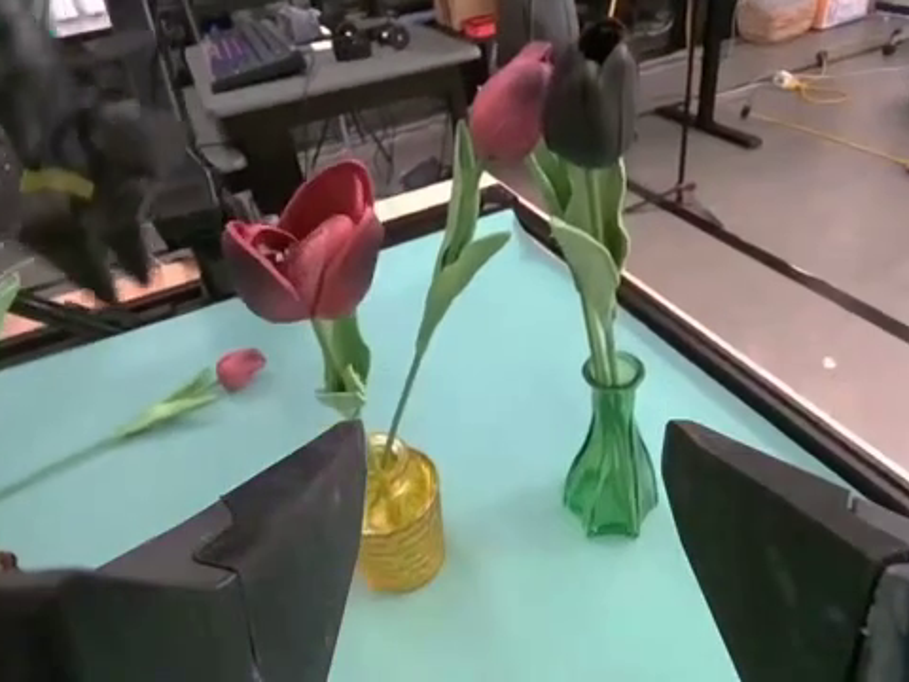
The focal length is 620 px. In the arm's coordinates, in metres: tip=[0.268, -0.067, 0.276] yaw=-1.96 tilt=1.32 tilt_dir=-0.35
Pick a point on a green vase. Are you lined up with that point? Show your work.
Green vase: at (612, 455)
Spot straight below the gripper: below the picture
Gap right in the picture ≈ 0.051 m
Gap up in the picture ≈ 0.202 m
Picture right, in the arm's axes = (cos(yaw), sin(yaw)) = (cos(-1.96), sin(-1.96)) = (-0.379, -0.925)
Picture up, in the arm's axes = (-sin(yaw), cos(yaw)) = (0.925, -0.379)
Move = gap right × picture right + gap up × picture up = 0.051 × (-0.379, -0.925) + 0.202 × (0.925, -0.379) = (0.168, -0.124) m
Target = tip + move = (0.268, -0.067) + (0.168, -0.124) = (0.436, -0.191) m
Length of the move = √(0.168² + (-0.124)²) = 0.209 m
Lined up (within 0.02 m)? 0.209 ≥ 0.02, so no
